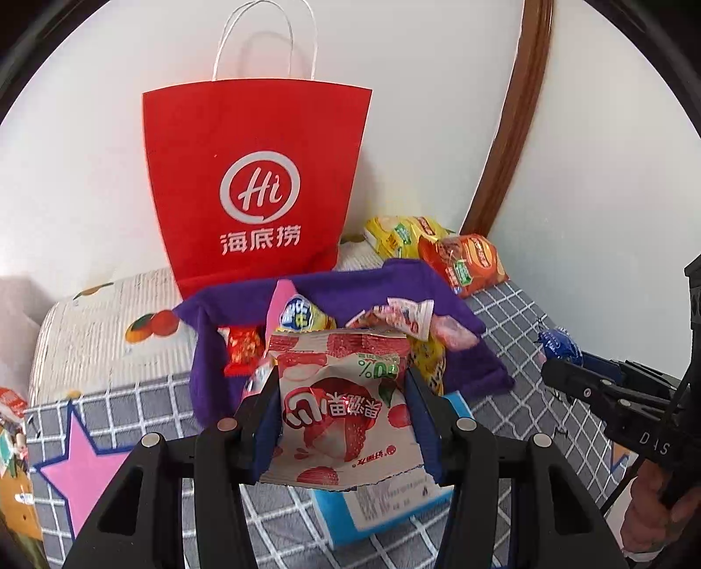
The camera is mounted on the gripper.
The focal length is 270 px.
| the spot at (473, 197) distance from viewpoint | 24.6 in |
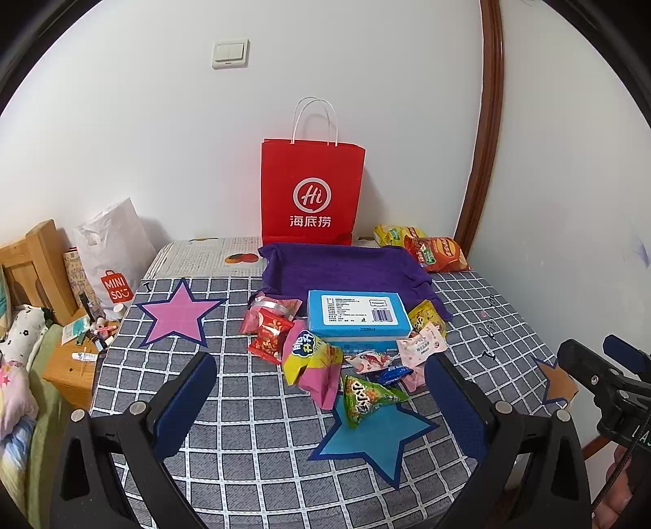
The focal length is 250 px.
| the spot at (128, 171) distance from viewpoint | 19.0 in |
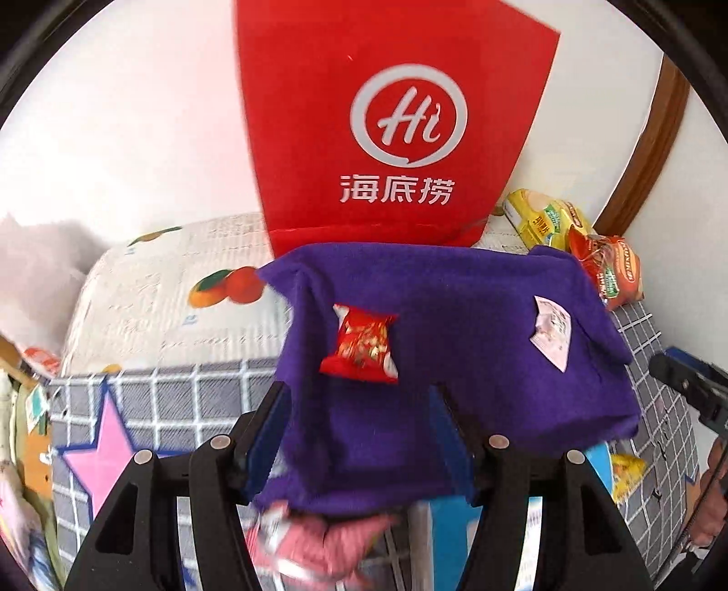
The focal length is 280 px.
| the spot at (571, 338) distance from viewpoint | 9.7 in |
